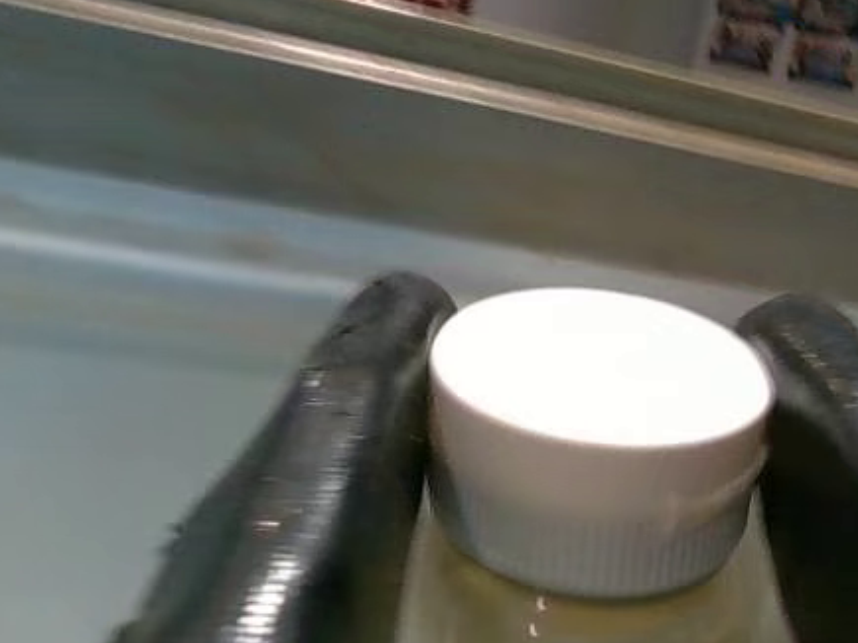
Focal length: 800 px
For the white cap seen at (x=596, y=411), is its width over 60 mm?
No
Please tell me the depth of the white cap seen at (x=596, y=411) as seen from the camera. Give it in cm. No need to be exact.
Its depth is about 7 cm.
